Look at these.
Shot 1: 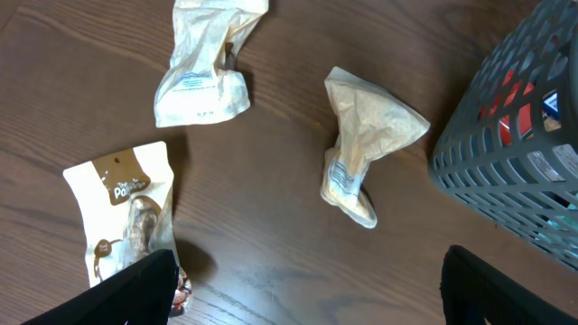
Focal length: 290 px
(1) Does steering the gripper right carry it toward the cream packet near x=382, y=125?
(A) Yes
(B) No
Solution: A
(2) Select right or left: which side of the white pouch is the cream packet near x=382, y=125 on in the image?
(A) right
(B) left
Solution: A
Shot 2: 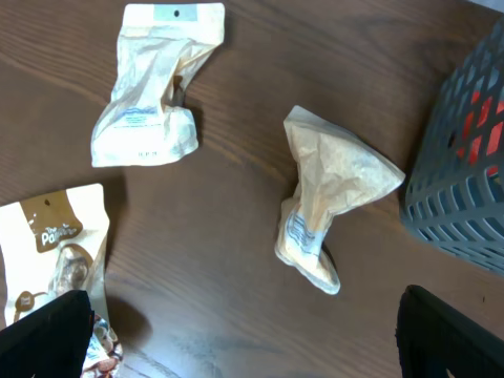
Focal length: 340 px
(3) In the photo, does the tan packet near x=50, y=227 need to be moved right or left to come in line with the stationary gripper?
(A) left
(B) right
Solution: B
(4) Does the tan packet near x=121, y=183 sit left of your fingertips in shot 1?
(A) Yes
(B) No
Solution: A
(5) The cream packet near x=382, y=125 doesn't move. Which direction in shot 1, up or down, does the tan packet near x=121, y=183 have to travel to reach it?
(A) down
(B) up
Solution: B
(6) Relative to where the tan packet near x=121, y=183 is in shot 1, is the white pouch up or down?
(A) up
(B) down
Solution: A
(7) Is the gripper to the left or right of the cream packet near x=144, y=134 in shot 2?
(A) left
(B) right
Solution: B
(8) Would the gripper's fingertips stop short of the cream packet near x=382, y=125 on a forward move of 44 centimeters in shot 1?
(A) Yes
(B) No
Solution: B
